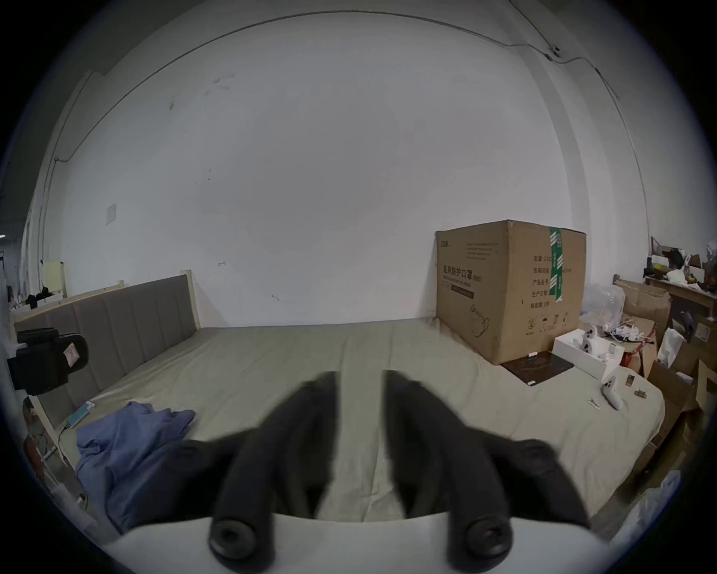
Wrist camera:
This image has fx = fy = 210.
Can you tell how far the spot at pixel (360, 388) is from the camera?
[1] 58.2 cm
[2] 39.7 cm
[1] 58.2 cm

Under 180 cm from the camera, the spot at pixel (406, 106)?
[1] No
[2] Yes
[2] Yes

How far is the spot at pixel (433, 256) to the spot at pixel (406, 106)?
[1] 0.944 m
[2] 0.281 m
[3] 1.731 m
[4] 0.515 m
[1] 0.944 m

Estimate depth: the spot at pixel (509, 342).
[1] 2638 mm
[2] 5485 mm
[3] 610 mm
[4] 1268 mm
[3] 610 mm

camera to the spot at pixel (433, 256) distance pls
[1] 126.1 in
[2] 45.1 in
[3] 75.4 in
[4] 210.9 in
[2] 45.1 in

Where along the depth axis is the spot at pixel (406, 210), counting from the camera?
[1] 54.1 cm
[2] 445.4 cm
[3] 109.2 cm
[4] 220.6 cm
[3] 109.2 cm

